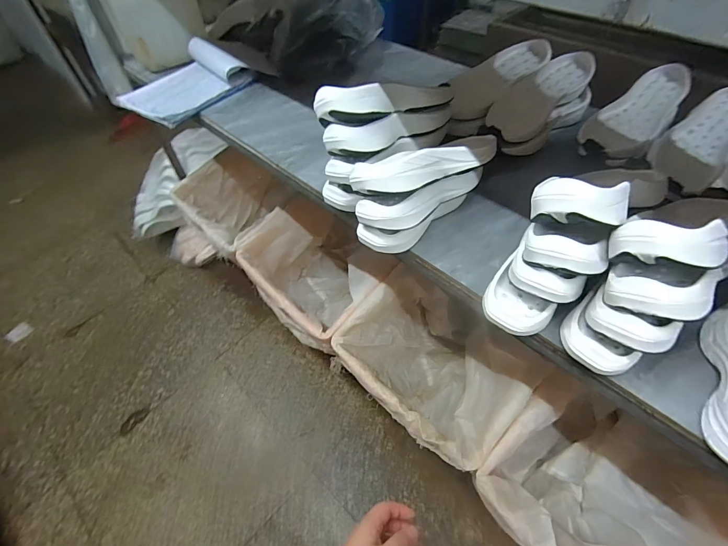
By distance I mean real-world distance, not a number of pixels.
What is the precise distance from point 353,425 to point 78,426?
1.074m

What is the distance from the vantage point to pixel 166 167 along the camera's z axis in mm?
1765

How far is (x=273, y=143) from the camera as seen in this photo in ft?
2.632

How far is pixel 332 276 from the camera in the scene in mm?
1536

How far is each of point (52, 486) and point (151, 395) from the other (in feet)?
1.338

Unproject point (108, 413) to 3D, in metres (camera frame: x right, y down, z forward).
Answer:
(-1.016, 0.561, 1.436)

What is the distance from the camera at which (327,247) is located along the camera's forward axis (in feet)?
4.861

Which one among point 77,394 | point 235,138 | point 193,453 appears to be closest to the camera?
point 235,138

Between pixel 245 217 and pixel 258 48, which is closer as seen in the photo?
pixel 258 48

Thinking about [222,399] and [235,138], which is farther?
[222,399]

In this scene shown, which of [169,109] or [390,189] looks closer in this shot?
[390,189]

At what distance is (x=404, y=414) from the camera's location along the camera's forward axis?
0.851 metres

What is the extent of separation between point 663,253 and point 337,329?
770 millimetres

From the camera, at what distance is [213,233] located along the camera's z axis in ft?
4.170

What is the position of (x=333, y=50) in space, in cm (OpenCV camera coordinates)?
(-8.3, -60.6, 98.4)

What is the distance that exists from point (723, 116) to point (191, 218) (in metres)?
1.444

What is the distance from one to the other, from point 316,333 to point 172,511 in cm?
83.6

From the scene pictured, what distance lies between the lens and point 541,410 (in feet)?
2.617

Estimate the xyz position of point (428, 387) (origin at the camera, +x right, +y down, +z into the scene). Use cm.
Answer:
(20.7, 36.6, 115.5)

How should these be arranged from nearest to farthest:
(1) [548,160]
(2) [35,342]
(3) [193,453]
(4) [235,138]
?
(1) [548,160], (4) [235,138], (3) [193,453], (2) [35,342]

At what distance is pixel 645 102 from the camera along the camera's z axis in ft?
2.384

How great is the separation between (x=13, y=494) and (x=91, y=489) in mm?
246

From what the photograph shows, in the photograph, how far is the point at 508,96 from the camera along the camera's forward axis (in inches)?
30.00
